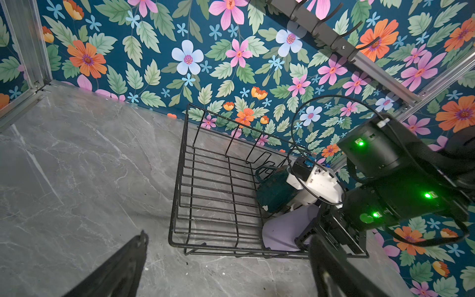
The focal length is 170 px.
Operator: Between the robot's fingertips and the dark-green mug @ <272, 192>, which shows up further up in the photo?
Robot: the dark-green mug @ <272, 192>
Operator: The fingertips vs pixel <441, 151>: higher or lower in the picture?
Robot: lower
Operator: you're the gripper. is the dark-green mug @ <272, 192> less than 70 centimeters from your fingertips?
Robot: yes
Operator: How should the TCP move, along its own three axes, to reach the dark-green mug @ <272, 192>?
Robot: right: 11.6 centimeters, down: 18.6 centimeters, forward: 26.4 centimeters
